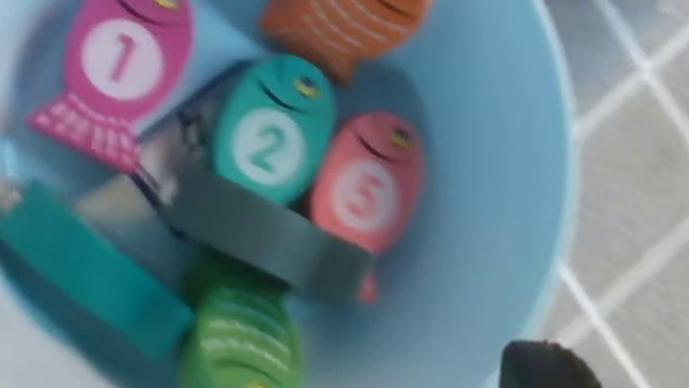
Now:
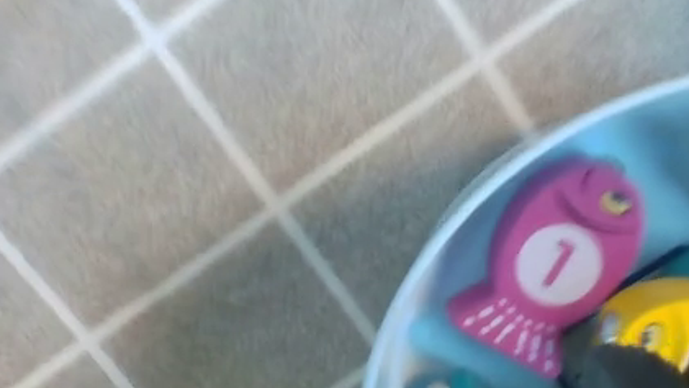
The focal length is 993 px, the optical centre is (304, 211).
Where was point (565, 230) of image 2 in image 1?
[123, 24]
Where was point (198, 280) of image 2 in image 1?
out of view
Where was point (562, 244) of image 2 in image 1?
[122, 39]
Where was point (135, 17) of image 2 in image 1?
out of view
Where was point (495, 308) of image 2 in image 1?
[66, 104]
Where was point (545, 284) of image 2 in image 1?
[113, 78]
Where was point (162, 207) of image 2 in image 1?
out of view
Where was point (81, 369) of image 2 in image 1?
out of view
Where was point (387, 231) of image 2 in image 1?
out of view
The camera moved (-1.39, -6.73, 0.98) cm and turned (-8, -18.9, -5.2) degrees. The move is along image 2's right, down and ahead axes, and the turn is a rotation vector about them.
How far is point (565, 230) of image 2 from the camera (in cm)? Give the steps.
In image 1: (123, 24)
Lens distortion: small
With the camera's turn undone = (123, 24) rotated by (8, 18.9, 5.2) degrees = (478, -126)
Parallax in y = -126 − 230 = -356 px
Pixels from centre = -126 − 211 = -337 px
Depth = (focal length × move down − pixels from centre × move ahead) ÷ parallax = (993 × (-6.73) − (-337) × 0.98) ÷ (-356) = (-6682.89 − (-330.26)) ÷ (-356) = -6352.63 ÷ (-356) = 17.8 cm
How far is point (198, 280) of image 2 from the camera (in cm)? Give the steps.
In image 1: out of view, so can't triangulate
Estimated depth ≈ 19.8 cm
